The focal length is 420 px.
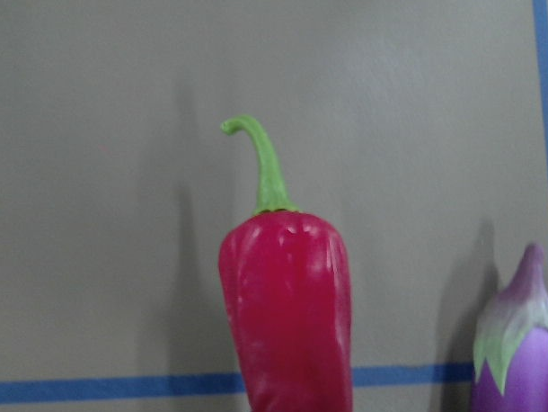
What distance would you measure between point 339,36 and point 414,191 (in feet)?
0.35

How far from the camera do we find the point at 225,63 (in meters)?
0.25

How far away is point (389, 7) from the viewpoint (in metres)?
0.27

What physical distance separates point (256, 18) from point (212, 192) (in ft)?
0.36

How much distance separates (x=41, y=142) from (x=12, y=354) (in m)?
0.11

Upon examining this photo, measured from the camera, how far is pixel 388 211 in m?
0.25

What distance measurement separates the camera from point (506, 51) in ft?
0.92

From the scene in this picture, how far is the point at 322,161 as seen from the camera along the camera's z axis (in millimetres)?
249

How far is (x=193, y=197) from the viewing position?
0.23 m

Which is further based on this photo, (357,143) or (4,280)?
(357,143)

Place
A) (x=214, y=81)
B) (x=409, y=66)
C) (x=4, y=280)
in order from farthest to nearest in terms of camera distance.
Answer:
(x=409, y=66)
(x=214, y=81)
(x=4, y=280)

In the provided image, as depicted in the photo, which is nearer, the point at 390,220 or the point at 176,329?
the point at 176,329

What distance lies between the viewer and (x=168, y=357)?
218 millimetres

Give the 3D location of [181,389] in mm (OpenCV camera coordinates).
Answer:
(-48, 97, 217)

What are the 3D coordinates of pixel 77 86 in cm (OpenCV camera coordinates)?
(-10.7, -6.5, 22.7)

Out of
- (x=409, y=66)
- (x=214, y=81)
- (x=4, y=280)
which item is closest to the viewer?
(x=4, y=280)

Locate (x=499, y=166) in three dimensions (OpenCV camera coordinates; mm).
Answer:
(146, -25, 270)

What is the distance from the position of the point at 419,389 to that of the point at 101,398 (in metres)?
0.18

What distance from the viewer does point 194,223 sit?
9.07 inches

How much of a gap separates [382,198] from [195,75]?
13.2 cm

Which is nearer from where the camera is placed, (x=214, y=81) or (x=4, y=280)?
(x=4, y=280)

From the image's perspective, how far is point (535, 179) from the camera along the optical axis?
0.899 feet

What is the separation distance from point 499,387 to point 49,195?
0.26 metres
